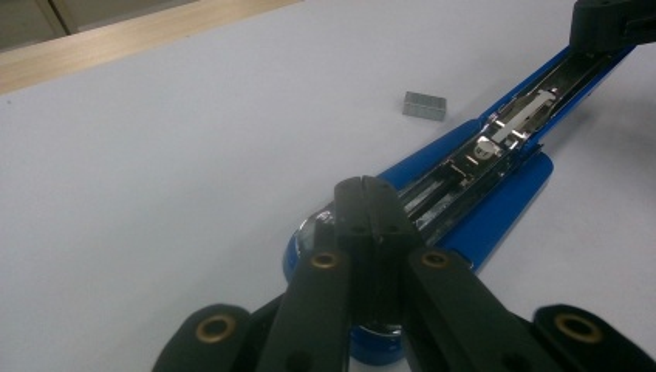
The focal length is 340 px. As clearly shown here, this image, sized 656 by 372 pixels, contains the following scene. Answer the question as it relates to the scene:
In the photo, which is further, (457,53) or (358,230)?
(457,53)

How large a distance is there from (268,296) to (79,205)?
9.4cm

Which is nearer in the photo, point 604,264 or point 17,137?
point 604,264

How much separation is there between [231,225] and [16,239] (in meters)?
0.084

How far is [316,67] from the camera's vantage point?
8.85 inches

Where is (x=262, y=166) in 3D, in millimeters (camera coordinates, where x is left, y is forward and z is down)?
(32, 165, -10)

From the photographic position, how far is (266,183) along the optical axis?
15.9 cm

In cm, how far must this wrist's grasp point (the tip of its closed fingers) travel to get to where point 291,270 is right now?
3.2

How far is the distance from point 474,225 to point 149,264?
0.129 m

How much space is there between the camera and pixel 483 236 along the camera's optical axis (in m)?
0.134

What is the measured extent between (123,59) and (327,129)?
0.480ft

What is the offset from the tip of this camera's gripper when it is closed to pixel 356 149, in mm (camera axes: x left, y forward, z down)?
(-5, 63, -27)

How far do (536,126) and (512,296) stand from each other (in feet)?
0.245

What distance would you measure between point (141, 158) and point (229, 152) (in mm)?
42

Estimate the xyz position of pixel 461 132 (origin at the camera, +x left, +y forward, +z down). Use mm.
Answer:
(-67, 168, -27)

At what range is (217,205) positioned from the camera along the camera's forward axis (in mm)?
149

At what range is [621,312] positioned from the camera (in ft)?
0.419

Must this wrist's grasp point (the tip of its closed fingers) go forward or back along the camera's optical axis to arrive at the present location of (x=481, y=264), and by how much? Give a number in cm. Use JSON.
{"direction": "forward", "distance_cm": 2.3}

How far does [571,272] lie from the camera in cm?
13.7

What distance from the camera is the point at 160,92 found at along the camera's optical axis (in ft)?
0.651

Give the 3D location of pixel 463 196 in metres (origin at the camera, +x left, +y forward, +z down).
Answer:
(-0.051, 0.127, 0.004)

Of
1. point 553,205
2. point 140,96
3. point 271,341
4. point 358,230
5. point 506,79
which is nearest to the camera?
point 271,341

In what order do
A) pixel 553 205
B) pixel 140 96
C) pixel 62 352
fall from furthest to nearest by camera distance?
1. pixel 140 96
2. pixel 553 205
3. pixel 62 352

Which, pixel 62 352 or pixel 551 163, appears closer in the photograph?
pixel 62 352

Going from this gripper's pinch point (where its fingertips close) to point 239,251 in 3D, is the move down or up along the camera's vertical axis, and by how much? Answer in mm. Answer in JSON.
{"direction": "down", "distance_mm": 19}

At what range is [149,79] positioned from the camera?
206 mm

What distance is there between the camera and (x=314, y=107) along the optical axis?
19.7cm
